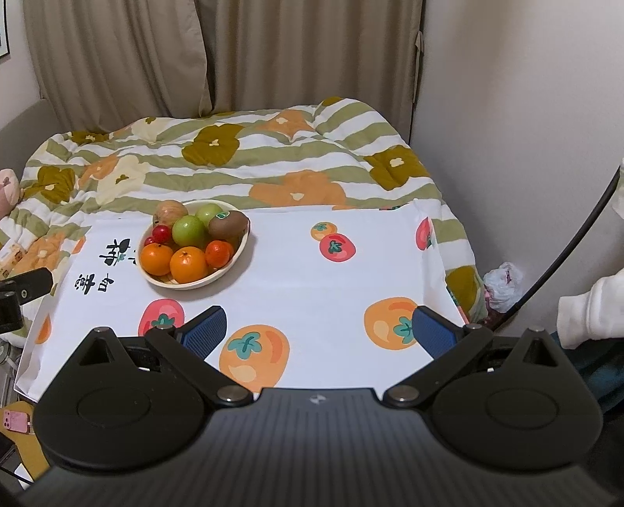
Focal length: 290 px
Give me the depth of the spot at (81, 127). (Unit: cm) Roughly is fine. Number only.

124

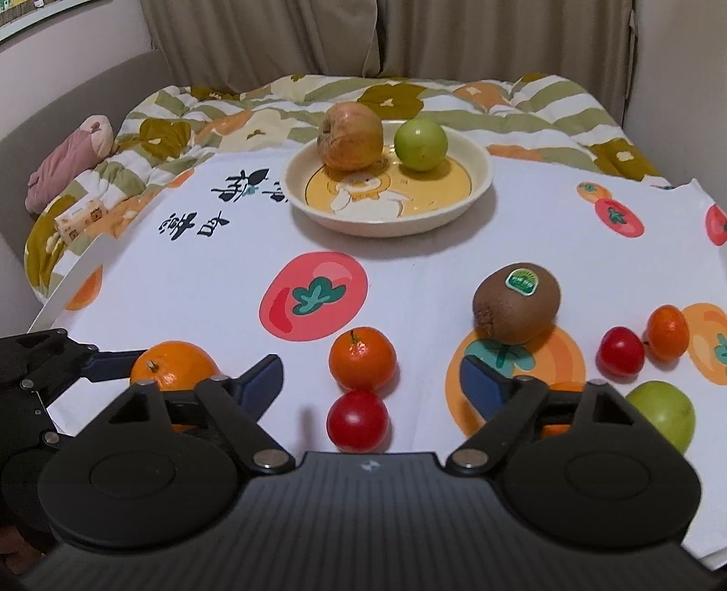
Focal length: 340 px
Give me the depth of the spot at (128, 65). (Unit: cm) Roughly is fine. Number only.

101

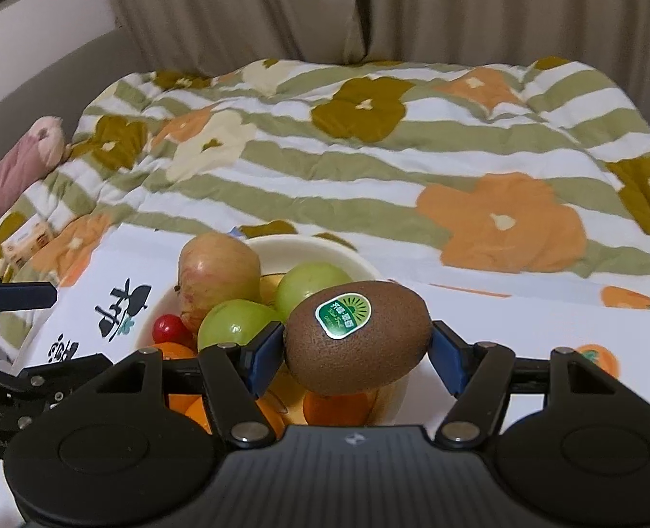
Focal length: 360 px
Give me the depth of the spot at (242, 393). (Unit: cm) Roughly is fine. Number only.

8

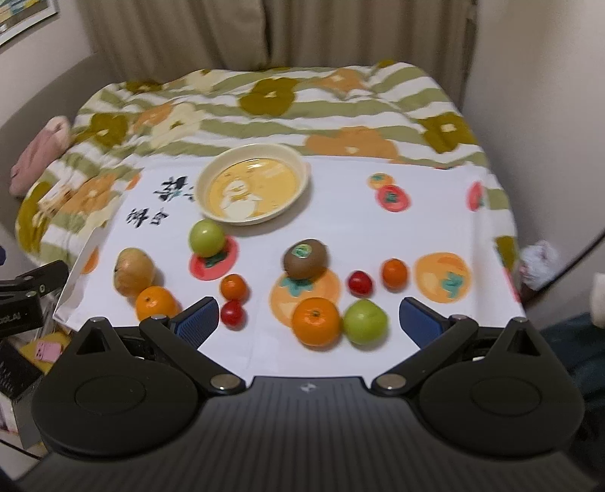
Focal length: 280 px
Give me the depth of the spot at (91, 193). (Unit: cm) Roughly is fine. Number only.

83

